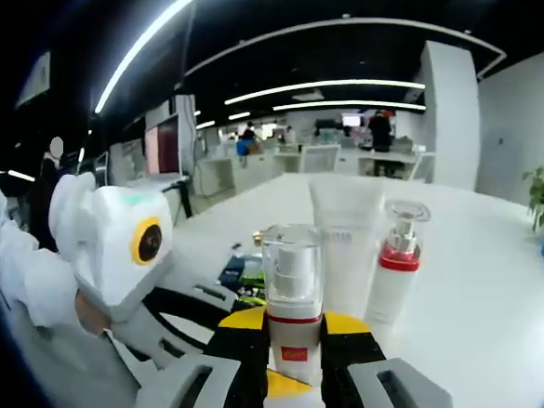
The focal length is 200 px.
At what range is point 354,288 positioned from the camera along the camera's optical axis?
6.11 inches

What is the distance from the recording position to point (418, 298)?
0.209m

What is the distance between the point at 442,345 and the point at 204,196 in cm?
399.6

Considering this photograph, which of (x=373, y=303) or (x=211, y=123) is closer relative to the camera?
(x=373, y=303)

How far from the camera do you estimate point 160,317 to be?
4.03 inches

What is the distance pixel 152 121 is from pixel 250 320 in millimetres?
5049

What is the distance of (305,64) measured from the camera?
3.273 meters

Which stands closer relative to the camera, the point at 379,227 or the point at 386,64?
the point at 379,227

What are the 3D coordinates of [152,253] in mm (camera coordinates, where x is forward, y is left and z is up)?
(95, 69, -26)

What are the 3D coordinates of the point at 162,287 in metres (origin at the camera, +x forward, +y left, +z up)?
(0.115, 0.080, -0.057)

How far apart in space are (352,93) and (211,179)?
3.942 meters

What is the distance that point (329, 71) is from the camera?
11.195 ft

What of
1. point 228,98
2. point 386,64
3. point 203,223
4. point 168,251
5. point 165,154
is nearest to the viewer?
point 168,251

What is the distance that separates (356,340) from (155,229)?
11.5 cm

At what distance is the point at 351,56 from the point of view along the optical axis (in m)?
2.694

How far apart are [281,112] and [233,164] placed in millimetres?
2712

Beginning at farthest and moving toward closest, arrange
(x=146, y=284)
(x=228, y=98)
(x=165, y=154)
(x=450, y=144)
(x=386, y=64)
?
(x=228, y=98), (x=386, y=64), (x=450, y=144), (x=165, y=154), (x=146, y=284)

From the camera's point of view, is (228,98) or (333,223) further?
(228,98)

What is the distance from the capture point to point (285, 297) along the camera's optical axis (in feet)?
0.267

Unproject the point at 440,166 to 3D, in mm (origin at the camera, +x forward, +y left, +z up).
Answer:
(1932, -2266, 580)

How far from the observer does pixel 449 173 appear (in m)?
1.864

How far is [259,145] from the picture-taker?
3.059m

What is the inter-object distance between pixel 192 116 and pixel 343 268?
5113 millimetres
